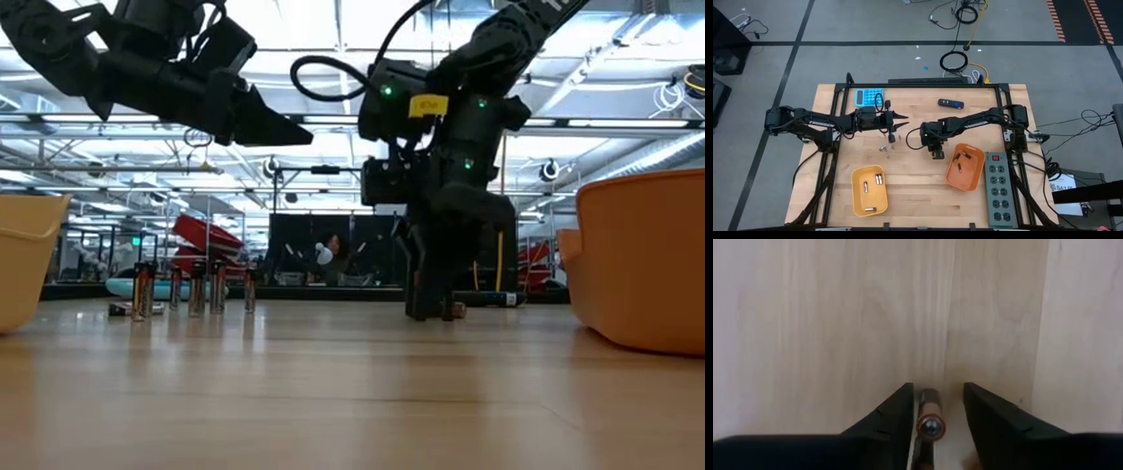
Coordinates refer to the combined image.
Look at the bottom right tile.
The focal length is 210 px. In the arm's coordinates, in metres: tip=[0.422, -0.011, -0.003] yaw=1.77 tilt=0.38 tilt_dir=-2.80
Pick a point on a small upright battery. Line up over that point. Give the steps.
Small upright battery: pixel (930, 425)
Going straight down, the gripper lands at: (938, 390)
Offset right in the picture ≈ -0.005 m
Offset up in the picture ≈ -0.008 m
Picture right, in the arm's axes = (cos(yaw), sin(yaw)) = (cos(1.77), sin(1.77)) = (-0.198, 0.980)
Picture up, in the arm's axes = (-sin(yaw), cos(yaw)) = (-0.980, -0.198)
Move = offset right · picture right + offset up · picture up = -0.005 · (-0.198, 0.980) + (-0.008) · (-0.980, -0.198) = (0.009, -0.003) m
New position = tip + move = (0.422, -0.011) + (0.009, -0.003) = (0.431, -0.014) m
Distance to move = √(0.009² + (-0.003)²) = 0.009 m
Lined up already (within 0.02 m)? 0.009 < 0.02, so yes
